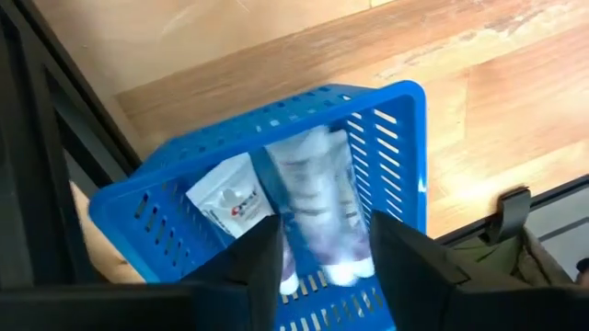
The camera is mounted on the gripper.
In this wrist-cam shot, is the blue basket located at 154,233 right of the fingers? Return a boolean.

false

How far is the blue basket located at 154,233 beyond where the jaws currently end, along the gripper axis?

0.017 metres.

